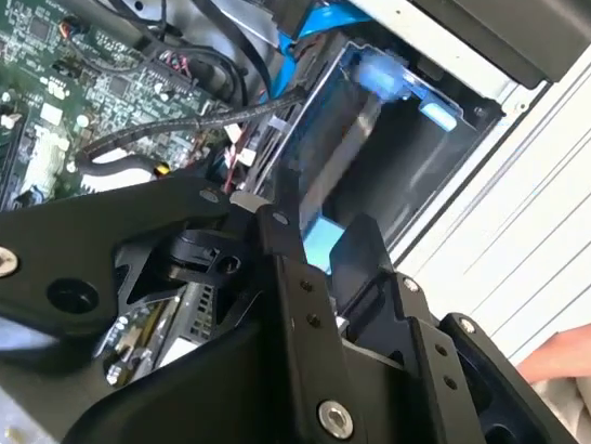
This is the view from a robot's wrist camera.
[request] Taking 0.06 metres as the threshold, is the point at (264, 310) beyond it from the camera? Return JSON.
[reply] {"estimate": true}
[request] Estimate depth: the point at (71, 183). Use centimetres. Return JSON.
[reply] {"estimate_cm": 34.5}
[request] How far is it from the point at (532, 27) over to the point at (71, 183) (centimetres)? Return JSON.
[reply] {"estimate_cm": 32.9}
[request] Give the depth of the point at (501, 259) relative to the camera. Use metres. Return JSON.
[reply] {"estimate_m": 0.386}
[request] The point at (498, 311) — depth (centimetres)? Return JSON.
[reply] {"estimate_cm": 41.4}
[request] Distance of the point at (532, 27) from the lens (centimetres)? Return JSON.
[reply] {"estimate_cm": 15.0}
